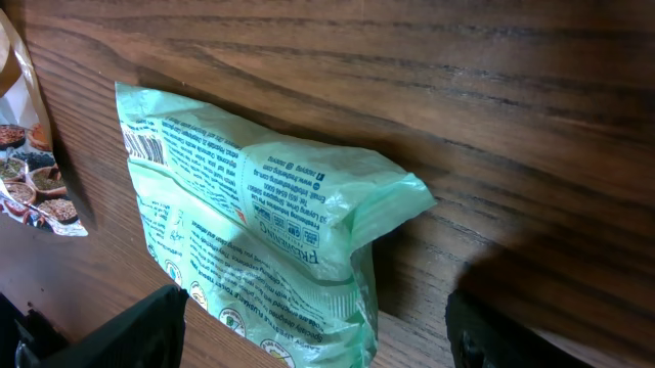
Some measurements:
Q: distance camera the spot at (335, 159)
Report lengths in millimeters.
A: Approx. 76 mm.
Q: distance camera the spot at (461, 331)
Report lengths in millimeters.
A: Approx. 86 mm.
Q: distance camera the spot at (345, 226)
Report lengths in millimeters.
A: Approx. 72 mm.
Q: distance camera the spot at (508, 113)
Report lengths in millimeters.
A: Approx. 74 mm.
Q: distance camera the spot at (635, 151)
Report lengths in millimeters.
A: Approx. 65 mm.
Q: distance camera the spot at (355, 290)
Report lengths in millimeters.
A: Approx. 80 mm.
